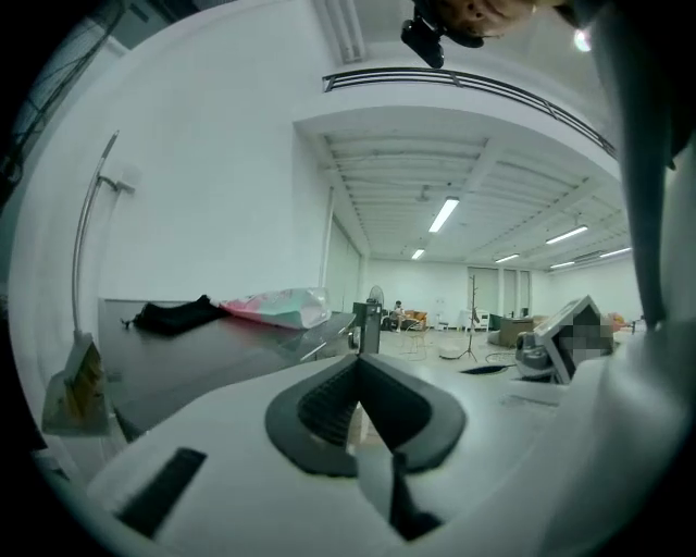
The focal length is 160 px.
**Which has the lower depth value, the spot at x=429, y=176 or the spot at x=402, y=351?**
spot at x=429, y=176

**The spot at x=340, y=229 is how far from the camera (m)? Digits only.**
3.37

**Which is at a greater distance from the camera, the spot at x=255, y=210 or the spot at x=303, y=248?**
spot at x=303, y=248

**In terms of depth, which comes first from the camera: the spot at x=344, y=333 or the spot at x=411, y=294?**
spot at x=344, y=333

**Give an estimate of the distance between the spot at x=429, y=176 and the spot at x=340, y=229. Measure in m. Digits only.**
1.95

